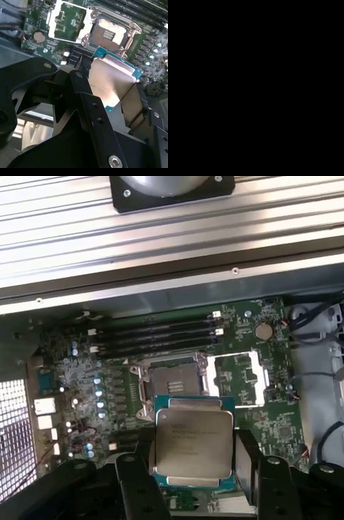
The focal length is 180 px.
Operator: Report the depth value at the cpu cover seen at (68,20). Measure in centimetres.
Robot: 30.4cm
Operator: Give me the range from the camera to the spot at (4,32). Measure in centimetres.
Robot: 34.5cm
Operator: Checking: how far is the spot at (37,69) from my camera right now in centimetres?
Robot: 9.8cm
